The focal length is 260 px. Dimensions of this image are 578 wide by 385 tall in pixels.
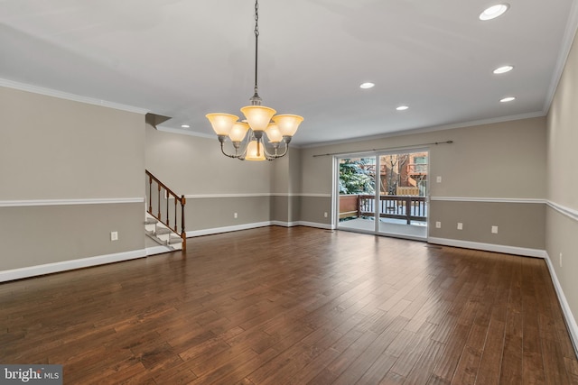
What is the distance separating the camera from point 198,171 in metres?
6.16

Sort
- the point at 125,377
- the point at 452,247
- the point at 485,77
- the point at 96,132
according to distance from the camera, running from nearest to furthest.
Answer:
the point at 125,377 < the point at 485,77 < the point at 96,132 < the point at 452,247

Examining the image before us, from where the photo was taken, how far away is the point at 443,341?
200 centimetres

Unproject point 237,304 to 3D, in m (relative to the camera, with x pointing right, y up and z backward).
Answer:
(-0.51, -1.12, -2.62)

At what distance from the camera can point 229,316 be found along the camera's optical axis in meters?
2.37

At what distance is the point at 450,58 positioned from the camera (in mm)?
2529

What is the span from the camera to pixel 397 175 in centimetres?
603

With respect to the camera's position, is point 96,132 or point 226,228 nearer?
point 96,132

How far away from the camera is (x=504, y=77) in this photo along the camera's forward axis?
9.78 ft

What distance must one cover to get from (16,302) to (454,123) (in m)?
6.88

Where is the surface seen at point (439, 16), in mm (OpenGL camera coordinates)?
(1103, 1292, -1927)

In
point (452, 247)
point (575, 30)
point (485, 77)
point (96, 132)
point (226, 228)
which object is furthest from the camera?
point (226, 228)

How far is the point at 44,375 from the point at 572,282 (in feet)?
12.8

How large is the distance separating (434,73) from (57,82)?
14.5ft

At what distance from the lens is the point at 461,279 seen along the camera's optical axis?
11.0ft

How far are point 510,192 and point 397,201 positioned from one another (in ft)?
6.68

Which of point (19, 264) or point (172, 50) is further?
point (19, 264)

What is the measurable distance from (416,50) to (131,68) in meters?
2.87

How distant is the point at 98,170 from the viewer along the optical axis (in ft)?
12.7

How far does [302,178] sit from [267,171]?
42.3 inches

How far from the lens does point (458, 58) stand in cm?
253

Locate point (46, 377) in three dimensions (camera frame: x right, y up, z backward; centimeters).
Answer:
(-149, -114, -161)

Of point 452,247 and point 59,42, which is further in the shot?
point 452,247
